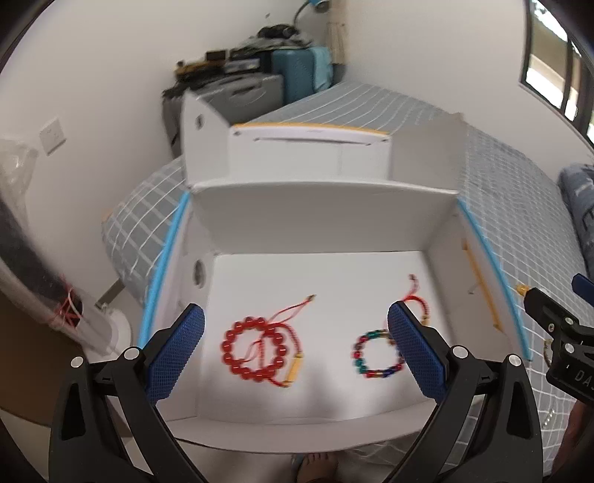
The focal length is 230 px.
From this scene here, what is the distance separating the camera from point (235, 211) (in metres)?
0.252

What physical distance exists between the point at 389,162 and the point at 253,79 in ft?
2.022

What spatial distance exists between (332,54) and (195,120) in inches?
42.14

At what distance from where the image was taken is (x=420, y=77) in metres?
0.811

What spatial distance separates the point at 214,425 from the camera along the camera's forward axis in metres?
0.163

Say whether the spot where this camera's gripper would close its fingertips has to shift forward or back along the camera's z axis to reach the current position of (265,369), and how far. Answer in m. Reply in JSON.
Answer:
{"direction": "forward", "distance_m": 0.087}

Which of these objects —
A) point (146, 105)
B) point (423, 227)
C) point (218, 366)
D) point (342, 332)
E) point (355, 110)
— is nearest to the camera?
point (218, 366)

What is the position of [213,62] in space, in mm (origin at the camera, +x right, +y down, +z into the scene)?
(-310, -683, 618)

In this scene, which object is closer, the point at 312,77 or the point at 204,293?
the point at 204,293

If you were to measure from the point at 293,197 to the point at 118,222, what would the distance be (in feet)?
1.223

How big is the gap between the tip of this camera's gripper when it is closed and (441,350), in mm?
85

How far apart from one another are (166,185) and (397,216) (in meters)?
0.425

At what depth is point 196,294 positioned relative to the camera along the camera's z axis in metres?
0.236

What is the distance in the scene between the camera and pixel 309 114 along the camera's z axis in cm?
72.2

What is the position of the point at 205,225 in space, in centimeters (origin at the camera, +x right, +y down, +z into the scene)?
(-11.0, -2.3, 26.4)

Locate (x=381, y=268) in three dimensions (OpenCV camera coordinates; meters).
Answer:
(0.122, 0.034, 0.307)

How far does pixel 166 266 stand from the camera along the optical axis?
0.548 ft

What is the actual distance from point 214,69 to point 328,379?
3.164 feet

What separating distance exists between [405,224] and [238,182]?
0.707 ft

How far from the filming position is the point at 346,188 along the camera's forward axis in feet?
0.772

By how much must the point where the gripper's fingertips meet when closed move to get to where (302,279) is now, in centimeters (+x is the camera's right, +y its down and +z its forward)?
(0.9, 1.1, 16.2)

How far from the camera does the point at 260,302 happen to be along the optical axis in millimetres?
270

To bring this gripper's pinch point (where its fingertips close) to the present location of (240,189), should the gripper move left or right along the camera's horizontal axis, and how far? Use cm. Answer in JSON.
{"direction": "left", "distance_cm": 5.8}

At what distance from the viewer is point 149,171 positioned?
2.460ft

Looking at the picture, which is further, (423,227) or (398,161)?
(398,161)

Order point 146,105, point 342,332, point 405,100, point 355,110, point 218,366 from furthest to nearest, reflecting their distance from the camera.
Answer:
point 405,100 → point 355,110 → point 146,105 → point 342,332 → point 218,366
